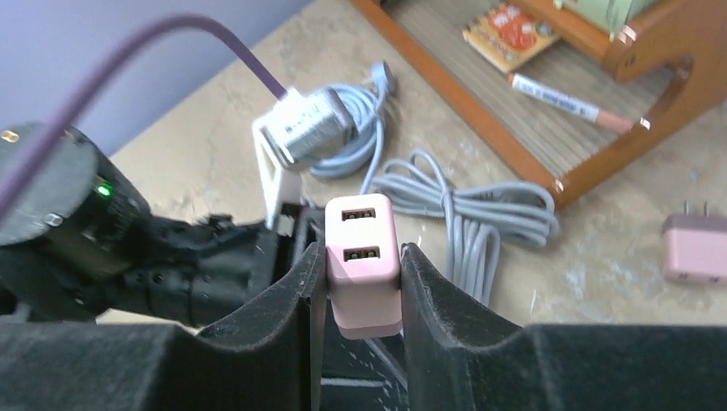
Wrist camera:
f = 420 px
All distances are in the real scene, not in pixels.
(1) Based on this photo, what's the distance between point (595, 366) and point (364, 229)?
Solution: About 11.5 cm.
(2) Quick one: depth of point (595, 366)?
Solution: About 3.2 cm.
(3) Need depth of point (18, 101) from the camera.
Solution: About 56.6 cm.
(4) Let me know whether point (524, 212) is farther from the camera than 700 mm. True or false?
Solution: False.
